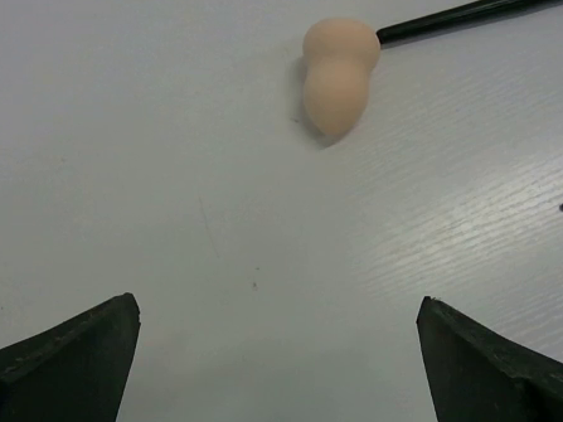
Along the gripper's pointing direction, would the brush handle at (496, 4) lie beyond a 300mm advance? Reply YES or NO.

NO.

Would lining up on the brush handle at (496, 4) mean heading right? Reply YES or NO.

YES.

